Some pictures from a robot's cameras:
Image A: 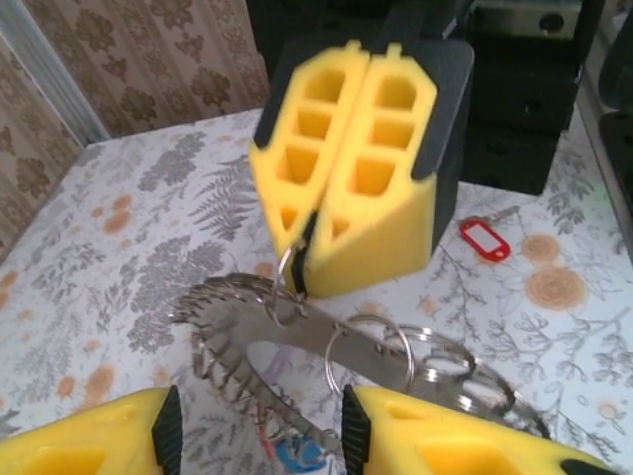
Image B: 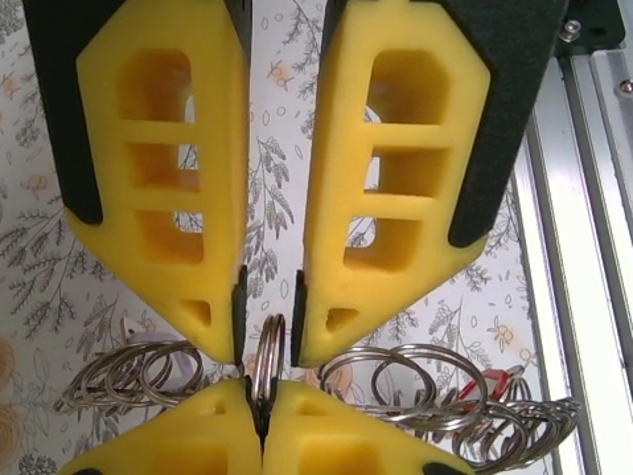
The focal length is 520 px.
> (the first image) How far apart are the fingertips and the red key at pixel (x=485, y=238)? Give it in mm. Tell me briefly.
It's 392mm.
